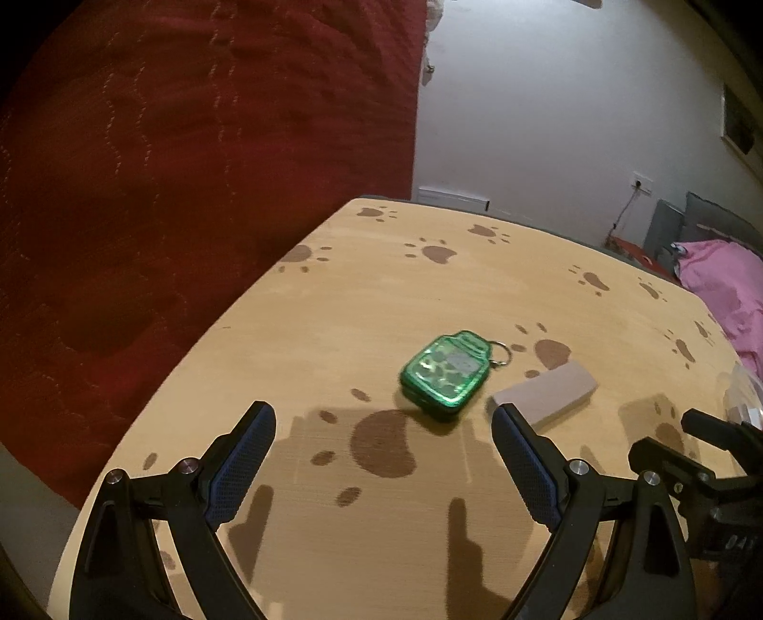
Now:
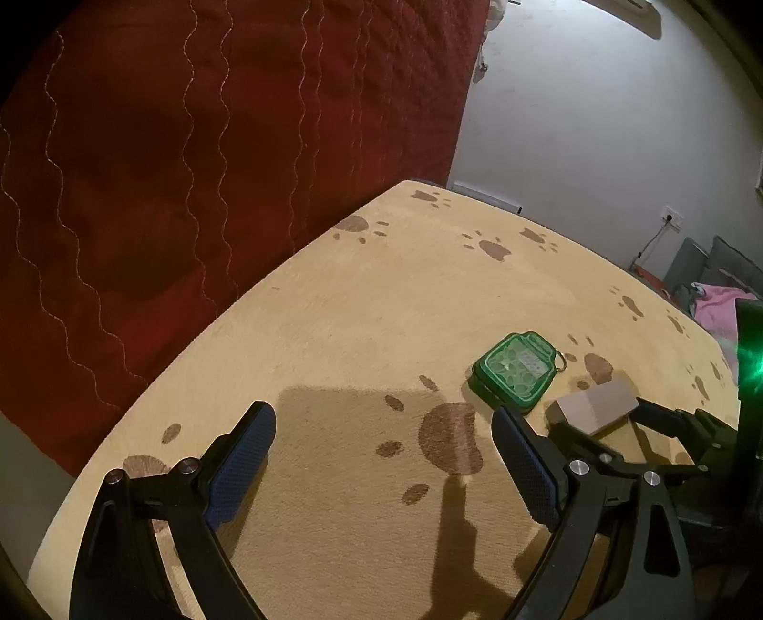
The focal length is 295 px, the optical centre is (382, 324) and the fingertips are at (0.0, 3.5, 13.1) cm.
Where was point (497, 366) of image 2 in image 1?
[422, 371]
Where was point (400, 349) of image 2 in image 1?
[335, 365]
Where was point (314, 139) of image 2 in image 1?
[244, 183]
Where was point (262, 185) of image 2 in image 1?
[201, 237]
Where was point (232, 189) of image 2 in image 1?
[174, 247]
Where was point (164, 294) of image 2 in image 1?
[132, 346]
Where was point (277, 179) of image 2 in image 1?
[214, 228]
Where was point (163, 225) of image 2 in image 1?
[121, 289]
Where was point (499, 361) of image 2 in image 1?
[425, 366]
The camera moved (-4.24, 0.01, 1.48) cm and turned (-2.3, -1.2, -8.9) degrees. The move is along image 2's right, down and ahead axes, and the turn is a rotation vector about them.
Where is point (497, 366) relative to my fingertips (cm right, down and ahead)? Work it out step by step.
Match in image 1: (422, 371)
Lens distortion: too large to triangulate
Depth ≈ 15.7 cm
Right of the camera ≈ 6.5 cm
Down from the camera ≈ 2.4 cm
Offset = (right, down, depth) - fingertips = (6.5, 2.4, 15.7) - (0.0, 3.5, 13.1) = (6.5, -1.1, 2.6) cm
Is that point where the fingertips would close? no
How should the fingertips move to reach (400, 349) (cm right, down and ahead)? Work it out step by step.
Match in image 1: (335, 365)
Lens distortion: small
Corrected for the turn = (335, 365) rotated by (2.3, 1.2, 8.9) degrees = (337, 346)
Disparity in x = 337 - 400 = -63 px
Pixels from centre = 337 - 382 = -45 px
Depth = (focal length × move right - pixels from centre × move ahead) / disparity = (295 × (-4.24) - (-45) × 1.48) / (-63) = (-1250.8 - (-66.6)) / (-63) = -1184.2 / (-63) = 18.8 cm
Right of the camera = (x - centre x) × depth / focal length = (400 - 382) × 18.8 / 295 = 1.1 cm
Down from the camera = (y - centre y) × depth / focal length = (349 - 324) × 18.8 / 295 = 1.6 cm
Offset = (right, down, depth) - fingertips = (1.1, 1.6, 18.8) - (0.0, 3.5, 13.1) = (1.1, -1.9, 5.7) cm
Is that point where the fingertips would close? no
